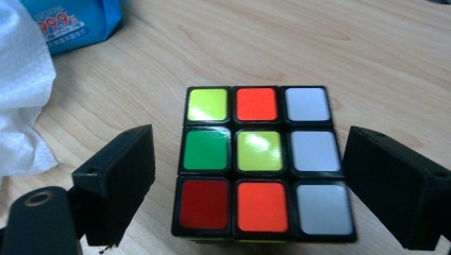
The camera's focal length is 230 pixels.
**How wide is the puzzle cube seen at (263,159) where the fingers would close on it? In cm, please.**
5.3cm

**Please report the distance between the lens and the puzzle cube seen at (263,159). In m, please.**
0.074m

